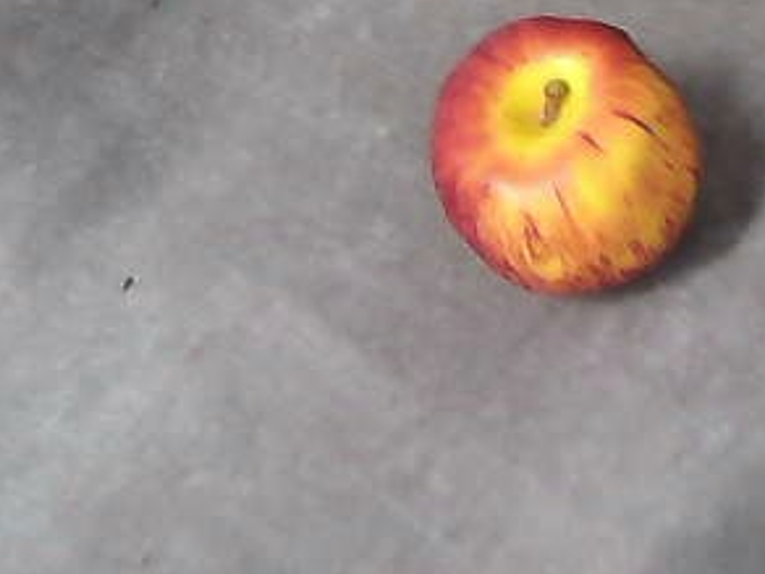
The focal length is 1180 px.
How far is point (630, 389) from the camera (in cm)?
34.5
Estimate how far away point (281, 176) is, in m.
0.414
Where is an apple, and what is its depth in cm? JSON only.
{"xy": [567, 153], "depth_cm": 30.8}
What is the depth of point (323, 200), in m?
0.406
